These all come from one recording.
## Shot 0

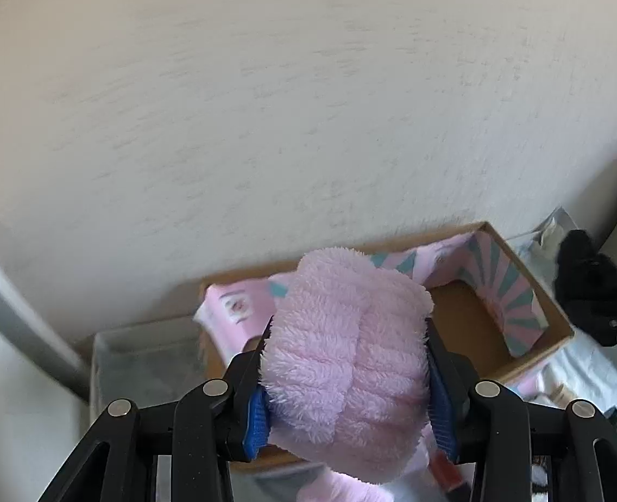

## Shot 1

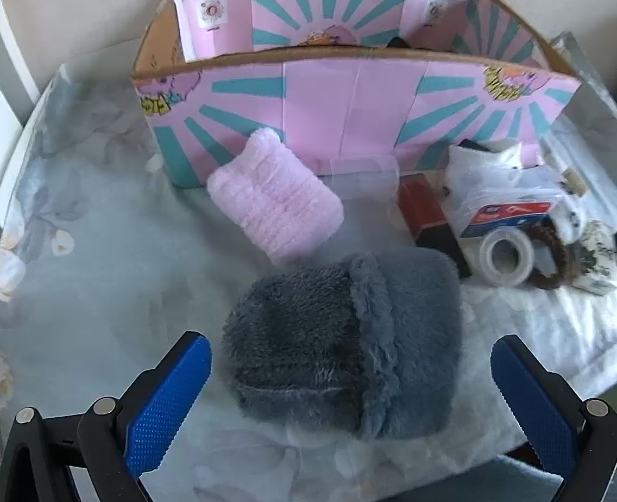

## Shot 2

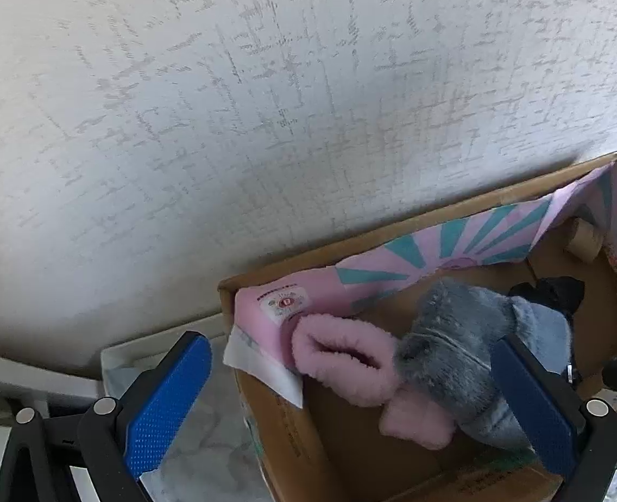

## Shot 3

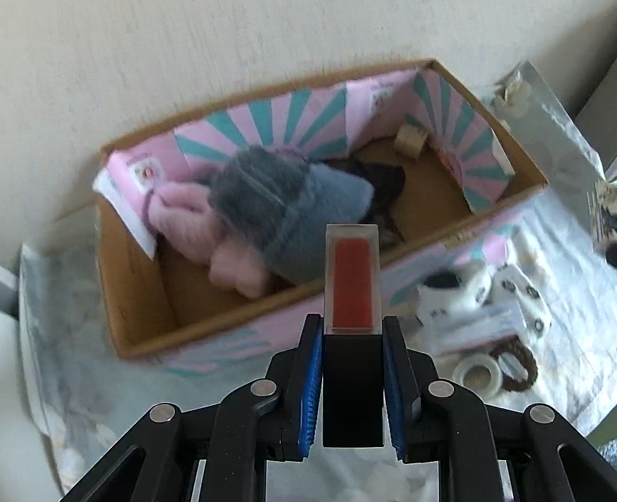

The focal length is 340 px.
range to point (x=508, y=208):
19.7 cm
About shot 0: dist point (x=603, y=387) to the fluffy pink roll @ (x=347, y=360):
43.2 cm
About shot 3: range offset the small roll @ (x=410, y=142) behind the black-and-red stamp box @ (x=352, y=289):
19.8 cm
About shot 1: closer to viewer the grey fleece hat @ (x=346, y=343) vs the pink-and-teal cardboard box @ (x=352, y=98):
the grey fleece hat
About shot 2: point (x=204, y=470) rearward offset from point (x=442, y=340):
8.3 cm
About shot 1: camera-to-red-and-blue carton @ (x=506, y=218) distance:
21.7 cm
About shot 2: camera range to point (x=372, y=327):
20.2 cm
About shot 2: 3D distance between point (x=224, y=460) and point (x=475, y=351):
23.8 cm
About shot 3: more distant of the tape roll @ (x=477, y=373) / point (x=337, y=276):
the tape roll @ (x=477, y=373)
